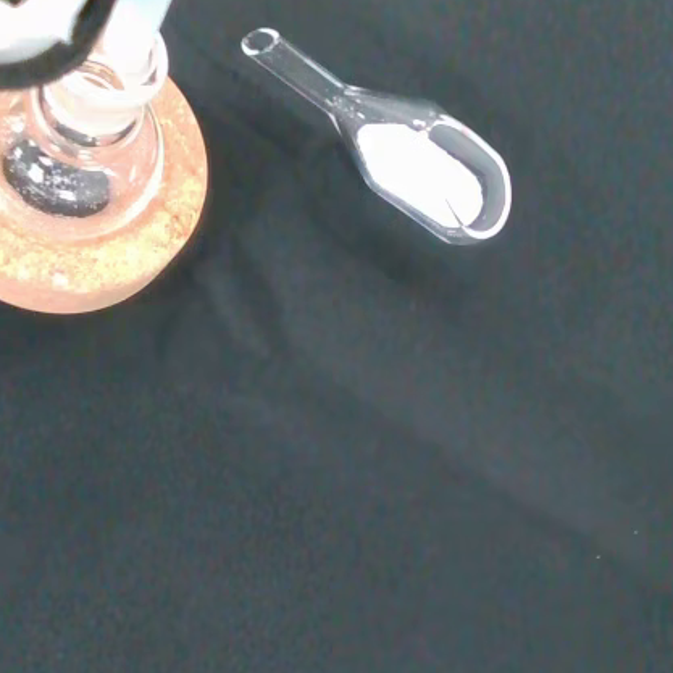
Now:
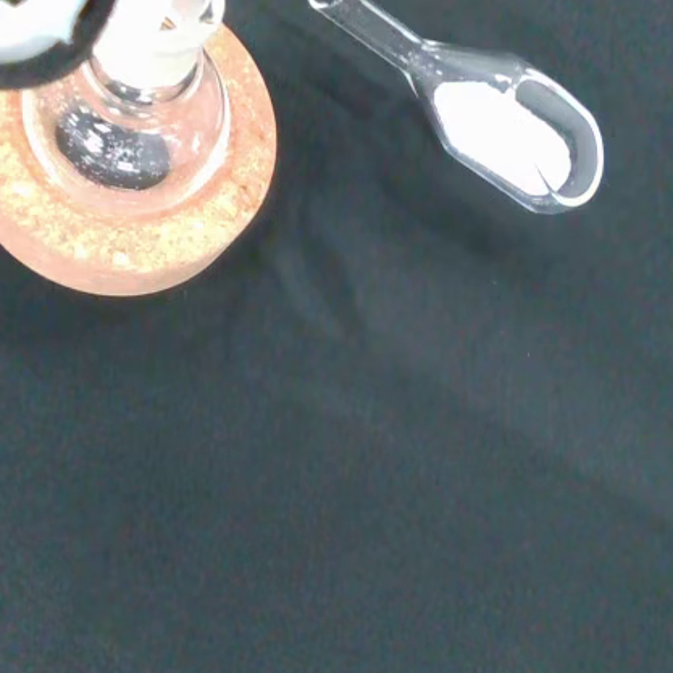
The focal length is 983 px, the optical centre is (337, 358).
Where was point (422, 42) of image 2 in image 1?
[345, 87]
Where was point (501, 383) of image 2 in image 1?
[416, 399]
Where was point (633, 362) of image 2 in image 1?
[539, 381]
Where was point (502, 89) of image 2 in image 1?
[418, 131]
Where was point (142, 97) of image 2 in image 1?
[86, 139]
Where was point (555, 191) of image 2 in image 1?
[466, 225]
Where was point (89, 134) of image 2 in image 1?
[33, 167]
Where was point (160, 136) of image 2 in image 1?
[100, 172]
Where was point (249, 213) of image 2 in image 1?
[180, 240]
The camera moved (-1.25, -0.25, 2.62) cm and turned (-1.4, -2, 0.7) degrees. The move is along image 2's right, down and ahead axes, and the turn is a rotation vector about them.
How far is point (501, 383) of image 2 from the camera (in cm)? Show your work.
Match in image 1: (416, 399)
Lens distortion: small
Without the rotation = (416, 399) rotated by (1.4, 2, -0.7) degrees = (451, 374)
Disparity in x = 451 - 501 = -50 px
Pixels from centre = 451 - 337 = 114 px
Depth = (focal length · move right - pixels from centre · move ahead) / disparity = (983 · (-1.25) - 114 · 2.62) / (-50) = (-1228.75 - 298.68) / (-50) = -1527.43 / (-50) = 30.5 cm
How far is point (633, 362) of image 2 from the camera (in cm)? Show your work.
Match in image 1: (539, 381)
Lens distortion: small
Without the rotation = (539, 381) rotated by (1.4, 2, -0.7) degrees = (575, 354)
Disparity in x = 575 - 633 = -58 px
Pixels from centre = 575 - 337 = 238 px
Depth = (focal length · move right - pixels from centre · move ahead) / disparity = (983 · (-1.25) - 238 · 2.62) / (-58) = (-1228.75 - 623.56) / (-58) = -1852.31 / (-58) = 31.9 cm
